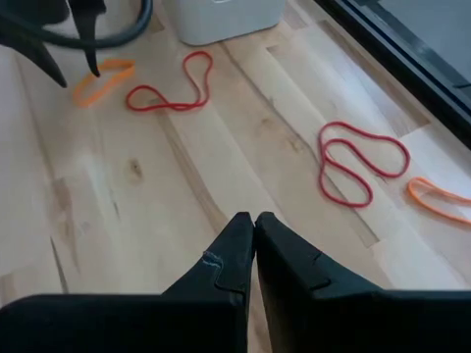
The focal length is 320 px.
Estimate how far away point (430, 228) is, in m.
0.252
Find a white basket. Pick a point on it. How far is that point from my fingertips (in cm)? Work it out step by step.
Where the fingertips would meet: at (258, 228), depth ≈ 10.9 cm
White basket: at (208, 21), depth ≈ 33.0 cm
Forward = object depth - fingertip depth = 33.0 - 10.9 = 22.1 cm
Right of the fingertips ≈ -3.0 cm
Down from the fingertips ≈ -17.7 cm
Total distance = √(forward² + right² + down²) = √(22.1² + (-3.0)² + (-17.7)²) = 28.5 cm
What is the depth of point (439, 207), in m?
0.260
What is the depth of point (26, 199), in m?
0.273
